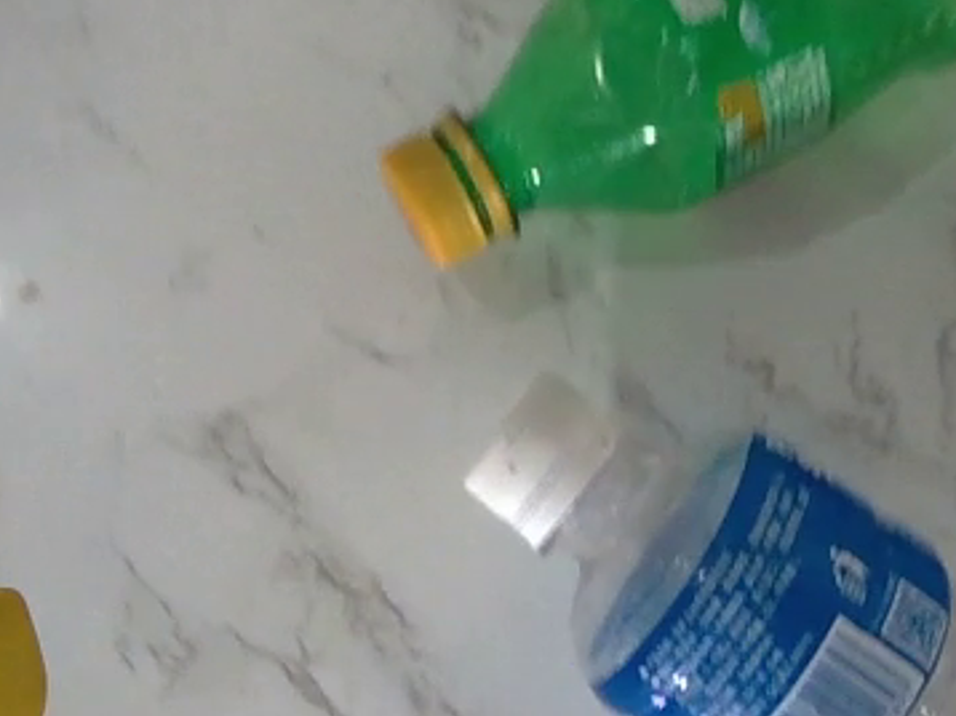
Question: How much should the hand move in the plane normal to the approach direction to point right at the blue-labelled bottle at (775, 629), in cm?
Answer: Shift 3.8 cm right and 6.6 cm down.

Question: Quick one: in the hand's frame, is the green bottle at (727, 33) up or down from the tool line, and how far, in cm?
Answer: It's 2.1 cm up in the gripper's frame.

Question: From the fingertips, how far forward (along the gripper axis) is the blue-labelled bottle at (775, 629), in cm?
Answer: The blue-labelled bottle at (775, 629): 6.9 cm.

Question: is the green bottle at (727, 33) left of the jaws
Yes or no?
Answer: no

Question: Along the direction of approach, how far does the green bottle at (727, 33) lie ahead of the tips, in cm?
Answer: Estimated 14.6 cm.

